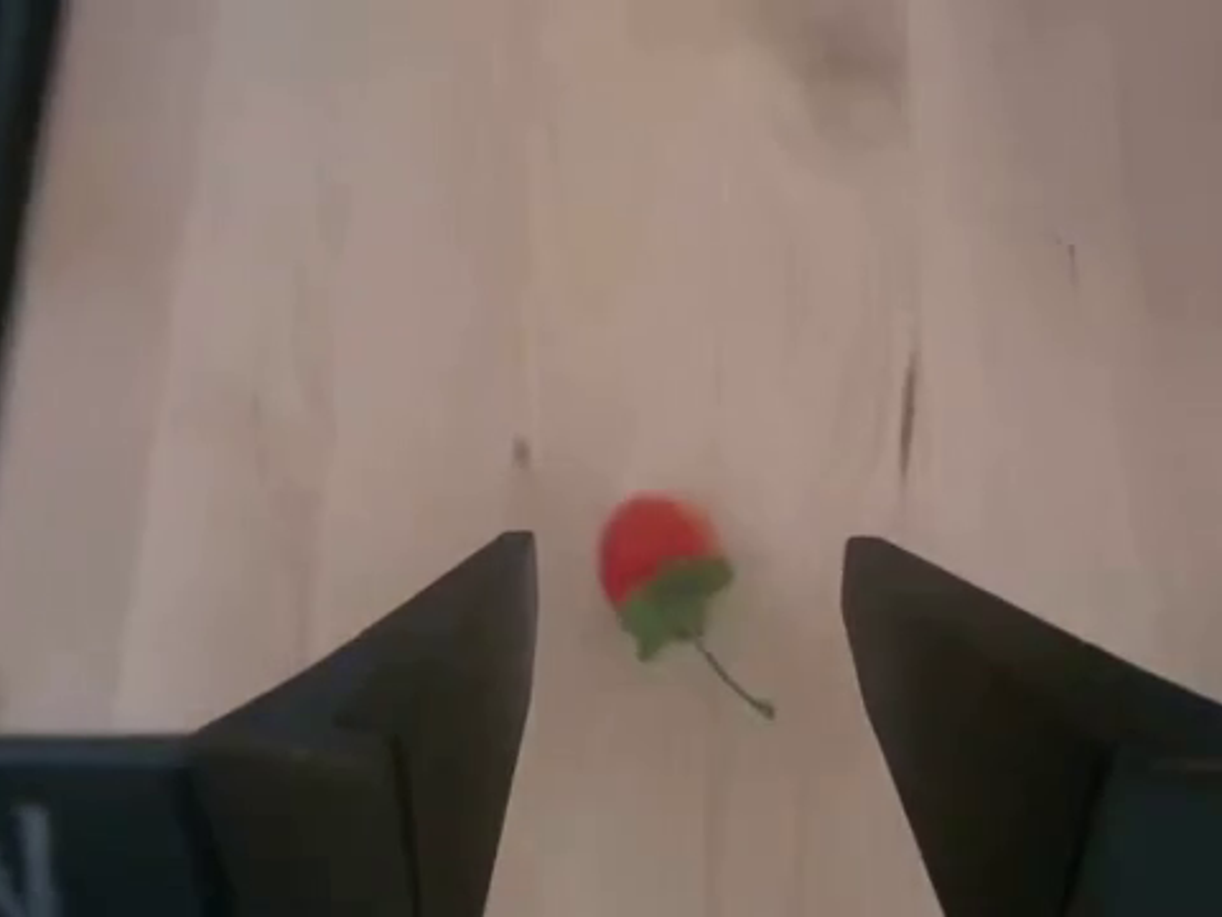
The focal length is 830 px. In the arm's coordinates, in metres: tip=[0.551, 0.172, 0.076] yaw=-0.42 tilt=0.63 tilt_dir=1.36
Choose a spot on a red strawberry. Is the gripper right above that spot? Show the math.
Red strawberry: pixel (658, 546)
Where the gripper would land: (717, 632)
Error right in the image ≈ -0.010 m
Error up in the image ≈ 0.016 m
Image right, in the arm's axes = (cos(yaw), sin(yaw)) = (cos(-0.42), sin(-0.42)) = (0.913, -0.408)
Image up, in the arm's axes = (-sin(yaw), cos(yaw)) = (0.408, 0.913)
Move = error right × image right + error up × image up = -0.010 × (0.913, -0.408) + 0.016 × (0.408, 0.913) = (-0.003, 0.019) m
Goal = tip + move = (0.551, 0.172) + (-0.003, 0.019) = (0.548, 0.191) m
Distance to move = √((-0.003)² + 0.019²) = 0.019 m
Lined up (within 0.02 m)? 0.019 < 0.02, so yes
